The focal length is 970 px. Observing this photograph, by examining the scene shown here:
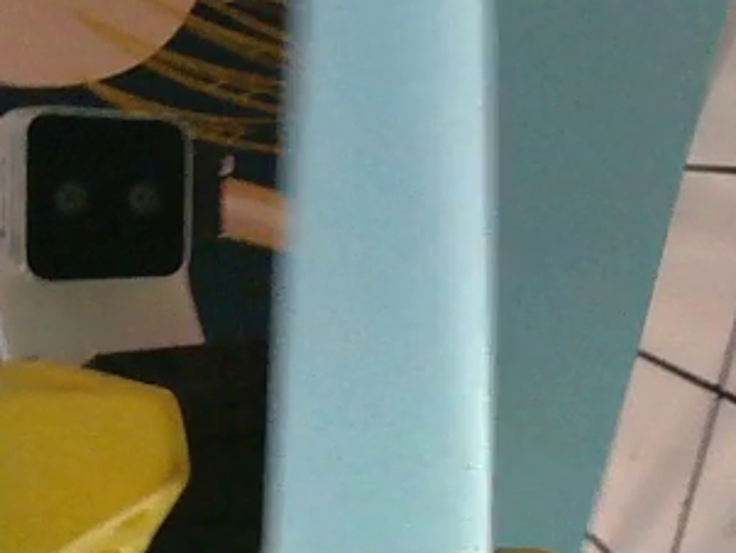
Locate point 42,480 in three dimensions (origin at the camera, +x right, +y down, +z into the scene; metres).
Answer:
(-0.051, 0.032, 0.160)

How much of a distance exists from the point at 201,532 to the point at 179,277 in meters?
0.07

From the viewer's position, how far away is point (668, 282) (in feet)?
1.59

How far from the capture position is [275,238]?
744 millimetres

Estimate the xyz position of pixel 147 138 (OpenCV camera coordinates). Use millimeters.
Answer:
(-55, -35, 252)

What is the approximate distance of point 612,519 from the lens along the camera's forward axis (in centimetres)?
48.4

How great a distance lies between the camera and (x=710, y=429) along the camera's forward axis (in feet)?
1.37

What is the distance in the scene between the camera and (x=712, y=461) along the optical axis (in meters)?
0.41

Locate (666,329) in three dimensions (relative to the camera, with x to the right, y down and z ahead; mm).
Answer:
(150, 27, 474)

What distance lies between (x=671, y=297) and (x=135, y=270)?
1.022 ft

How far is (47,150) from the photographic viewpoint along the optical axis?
23.8cm

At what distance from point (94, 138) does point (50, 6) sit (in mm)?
511

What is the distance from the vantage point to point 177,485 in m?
0.16

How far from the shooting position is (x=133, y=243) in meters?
0.25

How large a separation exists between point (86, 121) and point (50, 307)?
46mm

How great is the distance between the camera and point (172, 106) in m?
0.72

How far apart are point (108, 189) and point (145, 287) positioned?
2.6cm
